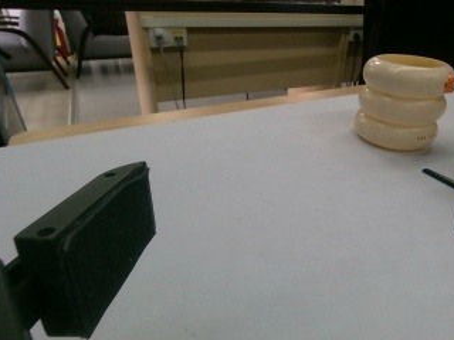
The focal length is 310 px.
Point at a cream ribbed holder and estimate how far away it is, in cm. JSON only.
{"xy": [409, 81], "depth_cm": 33.0}
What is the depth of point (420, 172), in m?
0.34
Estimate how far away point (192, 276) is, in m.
0.20
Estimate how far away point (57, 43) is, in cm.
329.9
